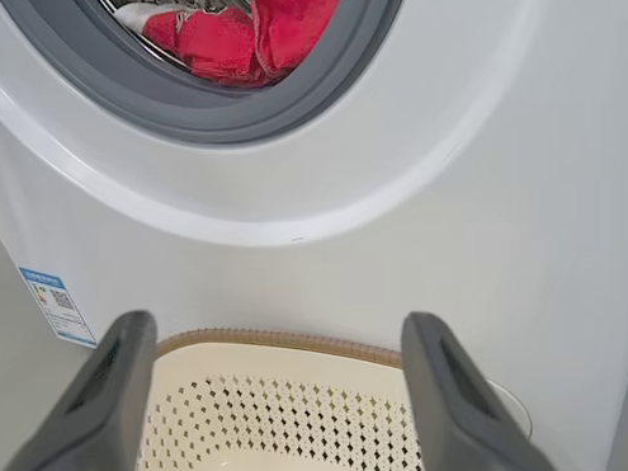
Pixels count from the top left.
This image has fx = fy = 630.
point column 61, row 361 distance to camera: 738 mm
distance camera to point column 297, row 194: 456 mm
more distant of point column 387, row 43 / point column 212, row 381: point column 212, row 381
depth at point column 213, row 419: 572 mm
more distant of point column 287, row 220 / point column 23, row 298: point column 23, row 298
